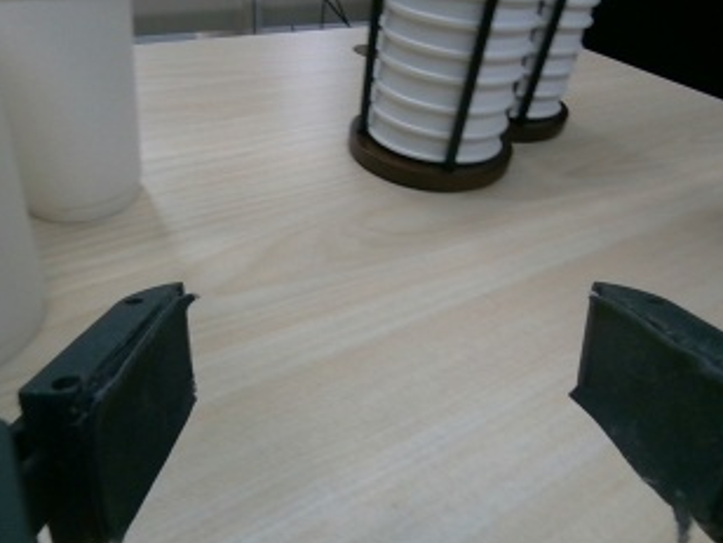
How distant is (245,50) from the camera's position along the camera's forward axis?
473mm

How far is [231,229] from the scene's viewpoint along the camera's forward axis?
0.258m

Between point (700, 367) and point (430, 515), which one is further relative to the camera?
point (430, 515)

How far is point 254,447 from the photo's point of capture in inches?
6.59

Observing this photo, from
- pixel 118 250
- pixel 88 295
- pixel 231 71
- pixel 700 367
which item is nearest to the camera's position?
pixel 700 367

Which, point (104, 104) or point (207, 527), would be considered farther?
point (104, 104)

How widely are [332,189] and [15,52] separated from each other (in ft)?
0.530

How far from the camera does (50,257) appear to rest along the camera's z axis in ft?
0.746

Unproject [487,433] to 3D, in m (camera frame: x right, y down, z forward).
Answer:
(0.044, 0.057, 0.181)

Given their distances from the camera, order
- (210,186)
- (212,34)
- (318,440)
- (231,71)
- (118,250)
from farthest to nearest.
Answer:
(212,34) > (231,71) > (210,186) > (118,250) > (318,440)

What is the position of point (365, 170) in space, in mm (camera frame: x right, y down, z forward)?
(2, -63, 318)

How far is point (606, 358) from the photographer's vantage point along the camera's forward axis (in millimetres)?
90

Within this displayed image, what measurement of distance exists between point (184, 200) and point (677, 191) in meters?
0.308

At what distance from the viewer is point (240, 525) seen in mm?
148

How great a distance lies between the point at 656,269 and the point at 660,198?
81 millimetres

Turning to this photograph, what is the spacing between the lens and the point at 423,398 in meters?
0.190

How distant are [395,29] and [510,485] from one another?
0.229m

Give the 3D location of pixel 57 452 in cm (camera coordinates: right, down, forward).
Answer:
(-3.8, 2.3, 6.2)

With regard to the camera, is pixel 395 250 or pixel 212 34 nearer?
pixel 395 250

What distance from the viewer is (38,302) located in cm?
19.3

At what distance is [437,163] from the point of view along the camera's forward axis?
30.3 centimetres
